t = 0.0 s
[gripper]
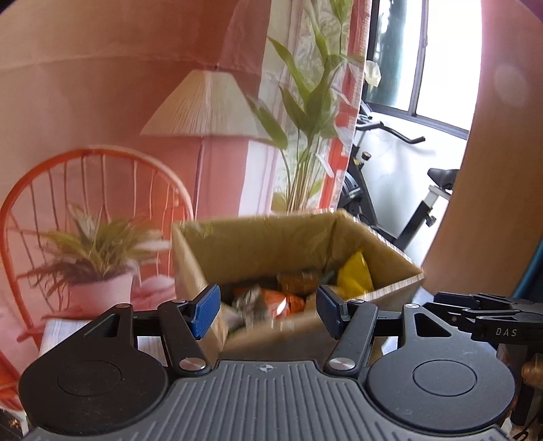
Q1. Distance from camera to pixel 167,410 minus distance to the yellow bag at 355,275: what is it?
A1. -0.324 m

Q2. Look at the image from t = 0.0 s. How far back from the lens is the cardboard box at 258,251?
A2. 0.395 m

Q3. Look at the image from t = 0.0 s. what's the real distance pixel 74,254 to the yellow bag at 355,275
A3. 0.480 m

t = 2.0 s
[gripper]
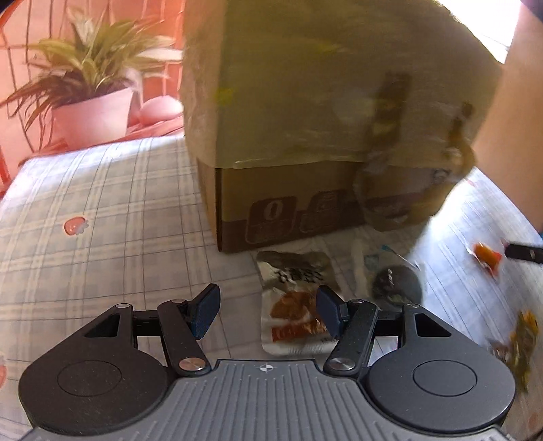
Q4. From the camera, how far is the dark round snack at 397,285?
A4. 0.174 m

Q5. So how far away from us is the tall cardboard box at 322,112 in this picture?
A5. 0.124 m

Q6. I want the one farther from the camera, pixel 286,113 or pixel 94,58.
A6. pixel 94,58

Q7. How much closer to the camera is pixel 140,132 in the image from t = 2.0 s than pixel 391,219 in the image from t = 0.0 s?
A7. 1.069 m

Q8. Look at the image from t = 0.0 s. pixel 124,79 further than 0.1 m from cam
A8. yes

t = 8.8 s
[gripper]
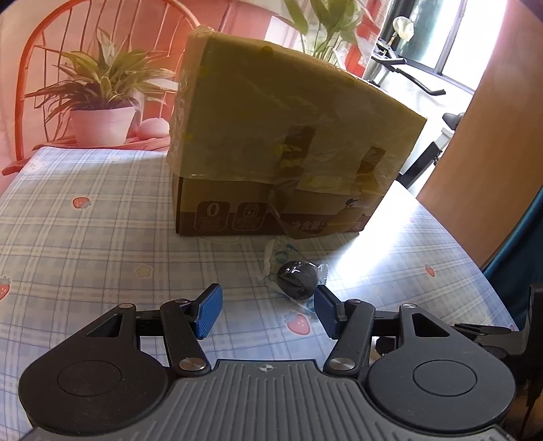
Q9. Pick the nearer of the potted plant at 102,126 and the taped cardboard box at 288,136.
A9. the taped cardboard box

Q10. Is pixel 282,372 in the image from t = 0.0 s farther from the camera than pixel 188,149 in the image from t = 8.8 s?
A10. no

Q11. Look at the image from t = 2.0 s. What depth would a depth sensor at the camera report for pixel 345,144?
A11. 0.147 m

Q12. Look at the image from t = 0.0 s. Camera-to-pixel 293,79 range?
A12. 0.492 m

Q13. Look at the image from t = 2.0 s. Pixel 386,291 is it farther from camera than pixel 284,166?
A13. yes

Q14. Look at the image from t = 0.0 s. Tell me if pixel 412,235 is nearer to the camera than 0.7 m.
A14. no

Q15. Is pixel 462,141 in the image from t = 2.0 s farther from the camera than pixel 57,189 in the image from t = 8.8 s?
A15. no

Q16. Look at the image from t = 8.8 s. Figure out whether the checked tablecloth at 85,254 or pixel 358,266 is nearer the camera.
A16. the checked tablecloth at 85,254

